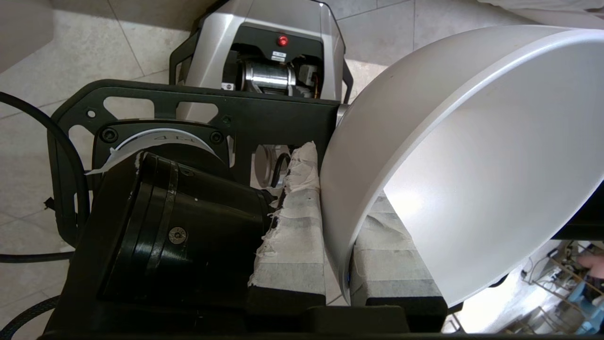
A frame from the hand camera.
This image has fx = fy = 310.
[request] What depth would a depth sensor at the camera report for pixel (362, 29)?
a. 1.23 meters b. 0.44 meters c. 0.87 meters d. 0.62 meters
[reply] a
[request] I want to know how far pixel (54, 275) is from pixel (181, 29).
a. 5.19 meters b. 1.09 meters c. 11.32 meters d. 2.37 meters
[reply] b
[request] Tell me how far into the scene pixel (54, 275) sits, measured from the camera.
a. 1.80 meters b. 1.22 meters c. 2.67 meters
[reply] b
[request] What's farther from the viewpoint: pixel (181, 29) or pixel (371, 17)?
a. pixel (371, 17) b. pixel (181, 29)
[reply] a
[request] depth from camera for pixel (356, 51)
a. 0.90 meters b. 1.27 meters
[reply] b
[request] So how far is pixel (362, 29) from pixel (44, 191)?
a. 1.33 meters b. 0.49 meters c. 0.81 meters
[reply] a
